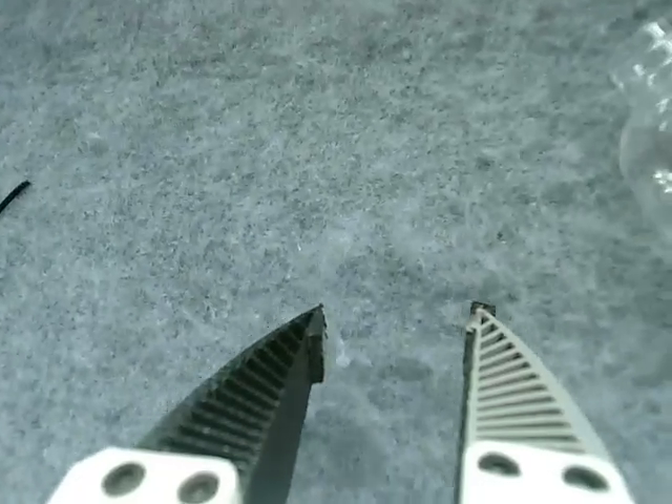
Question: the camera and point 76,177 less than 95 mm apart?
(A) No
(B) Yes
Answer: A

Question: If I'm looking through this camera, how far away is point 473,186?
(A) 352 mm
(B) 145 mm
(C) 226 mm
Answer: B

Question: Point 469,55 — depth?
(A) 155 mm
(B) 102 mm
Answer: A

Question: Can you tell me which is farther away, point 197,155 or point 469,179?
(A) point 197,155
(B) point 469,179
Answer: A

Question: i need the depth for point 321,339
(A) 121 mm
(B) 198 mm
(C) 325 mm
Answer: A

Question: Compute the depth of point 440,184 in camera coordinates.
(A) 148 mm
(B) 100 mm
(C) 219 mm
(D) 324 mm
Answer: A

